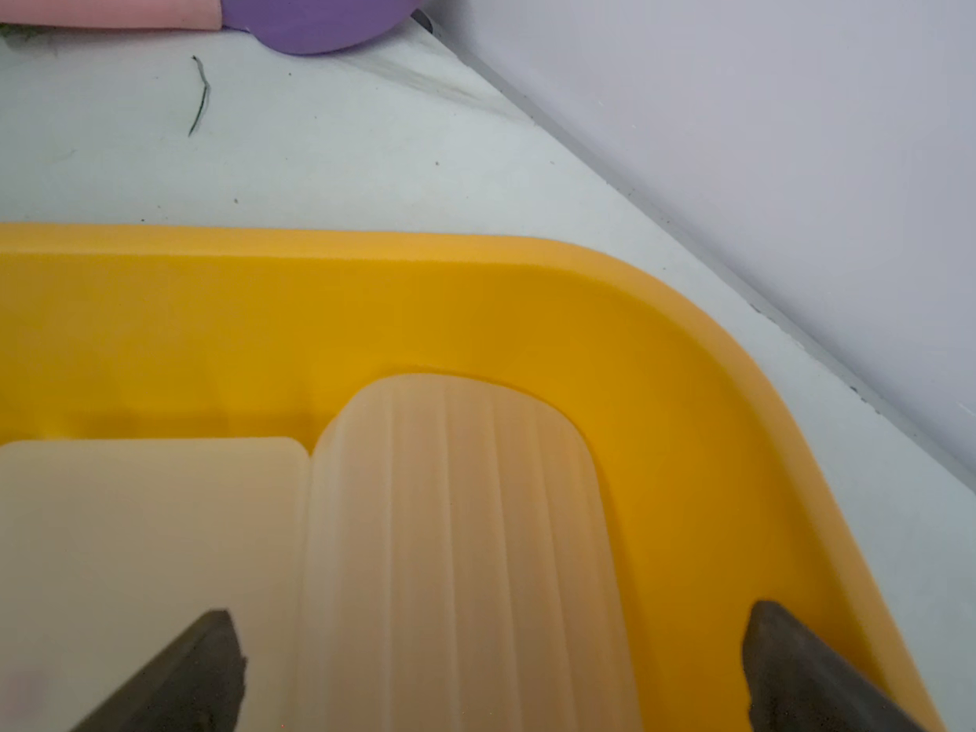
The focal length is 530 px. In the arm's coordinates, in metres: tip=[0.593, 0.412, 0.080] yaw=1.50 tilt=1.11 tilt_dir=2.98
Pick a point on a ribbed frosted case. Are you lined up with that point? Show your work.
Ribbed frosted case: pixel (458, 510)
Going straight down, the gripper lands at: (464, 658)
Offset right in the image ≈ -0.003 m
Offset up in the image ≈ 0.030 m
Image right, in the arm's axes = (cos(yaw), sin(yaw)) = (cos(1.50), sin(1.50)) = (0.071, 0.997)
Image up, in the arm's axes = (-sin(yaw), cos(yaw)) = (-0.997, 0.071)
Move = offset right × image right + offset up × image up = -0.003 × (0.071, 0.997) + 0.030 × (-0.997, 0.071) = (-0.030, -0.001) m
Goal = tip + move = (0.593, 0.412) + (-0.030, -0.001) = (0.563, 0.411) m
Distance to move = √((-0.030)² + (-0.001)²) = 0.030 m
Lined up (within 0.02 m)? 0.030 ≥ 0.02, so no
